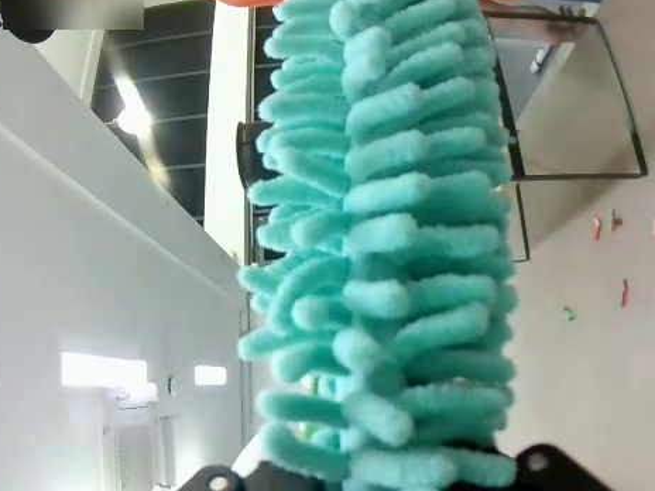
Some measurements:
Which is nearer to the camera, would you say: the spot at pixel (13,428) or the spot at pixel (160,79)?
The spot at pixel (13,428).
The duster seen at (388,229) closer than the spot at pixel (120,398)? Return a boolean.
True
